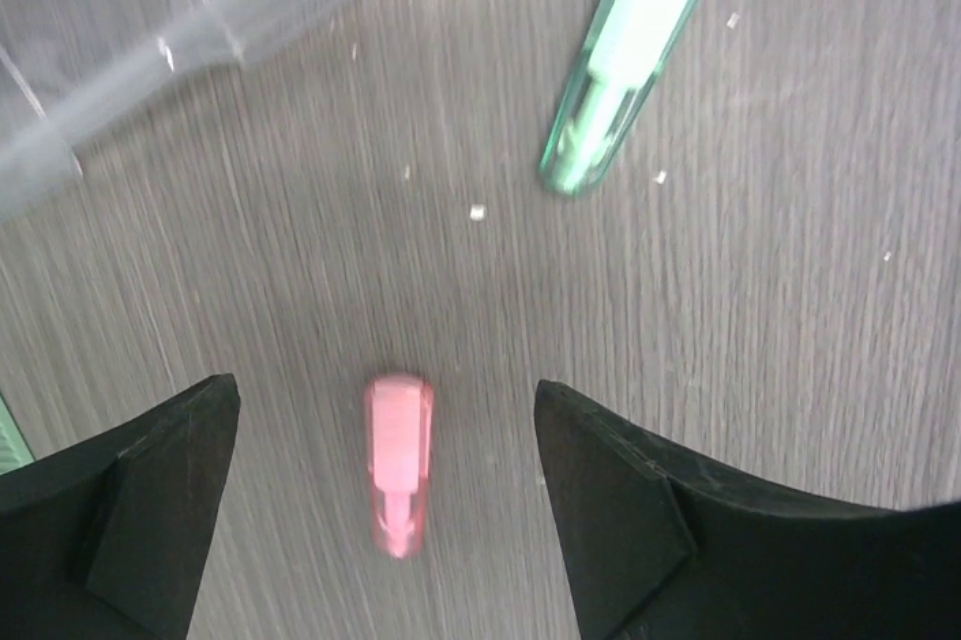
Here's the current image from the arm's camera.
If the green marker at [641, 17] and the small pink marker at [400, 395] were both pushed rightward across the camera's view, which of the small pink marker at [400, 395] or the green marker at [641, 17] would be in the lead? the green marker
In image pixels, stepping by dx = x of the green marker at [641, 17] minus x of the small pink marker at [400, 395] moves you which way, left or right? right
